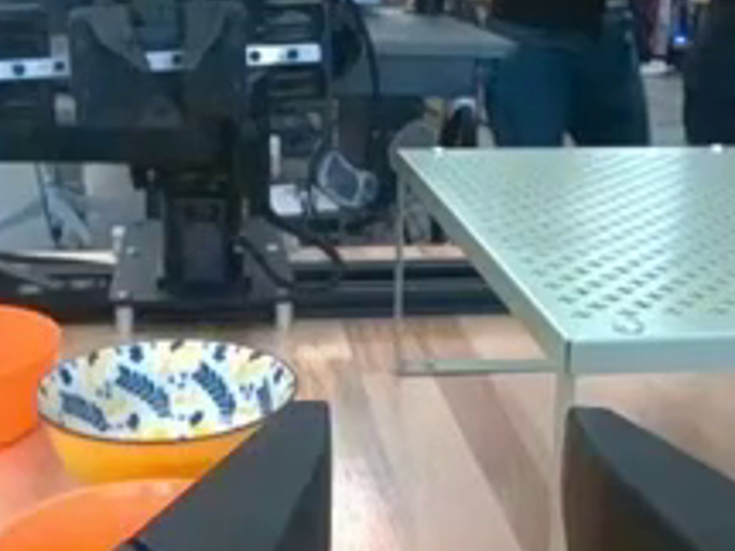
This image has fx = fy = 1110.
Let me know how far beyond the point at 66,511 the point at 333,319 sits along the viewing direction. Report lengths in meters.

0.340 m.

Estimate the distance from the camera to the point at 316,319. Report lengths in meters.

0.764 m.

is the point at 312,261 nearer to camera compared to the point at 268,46

No.

Under 0.4 m from the camera, the point at 32,66?

No.

Does the point at 35,491 sit beyond the 0.2 m mark from the camera?

Yes.

If you measured straight from the point at 316,319 to the point at 35,491 with a ruler, what would you get, in meters?

0.276 m.

